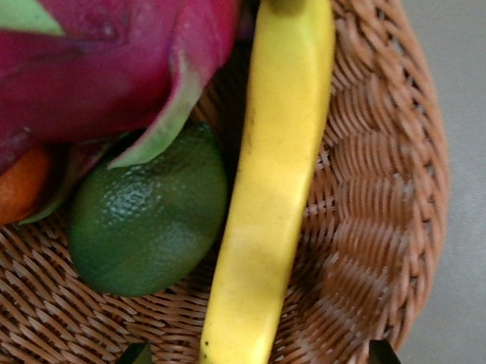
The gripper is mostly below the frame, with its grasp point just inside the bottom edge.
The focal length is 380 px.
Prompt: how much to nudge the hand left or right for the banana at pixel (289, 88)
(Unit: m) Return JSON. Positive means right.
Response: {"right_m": 0.012}

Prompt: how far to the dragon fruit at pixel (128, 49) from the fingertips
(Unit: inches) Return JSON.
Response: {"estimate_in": 4.9}

